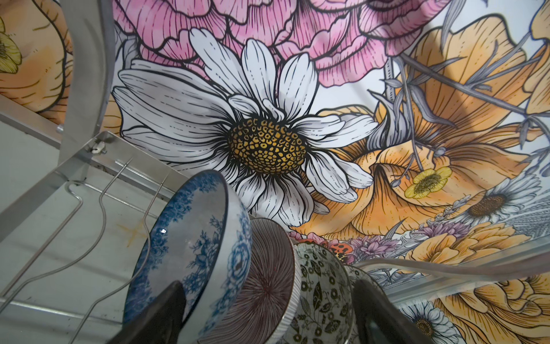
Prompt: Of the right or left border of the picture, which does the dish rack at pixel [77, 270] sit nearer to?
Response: Left.

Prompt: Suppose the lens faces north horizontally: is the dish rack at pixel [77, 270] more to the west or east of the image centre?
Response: West.

